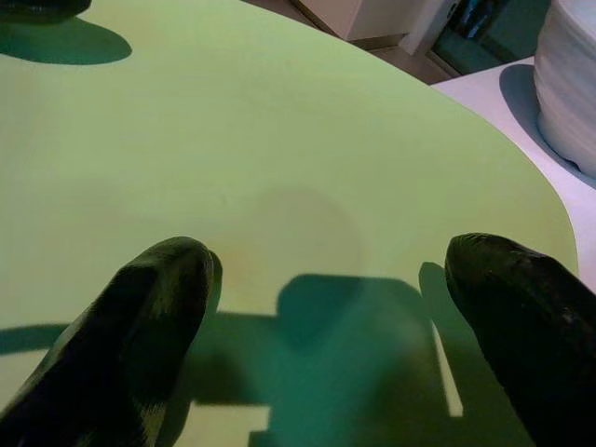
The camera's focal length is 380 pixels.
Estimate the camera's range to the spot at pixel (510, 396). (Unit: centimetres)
7.7 centimeters
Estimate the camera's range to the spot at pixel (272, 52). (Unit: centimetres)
18.5 centimeters
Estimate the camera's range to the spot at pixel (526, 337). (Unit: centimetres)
7.1 centimeters
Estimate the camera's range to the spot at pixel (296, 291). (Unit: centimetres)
11.1 centimeters
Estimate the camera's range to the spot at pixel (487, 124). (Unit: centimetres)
19.2 centimeters
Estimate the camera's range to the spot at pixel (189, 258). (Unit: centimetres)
8.7 centimeters
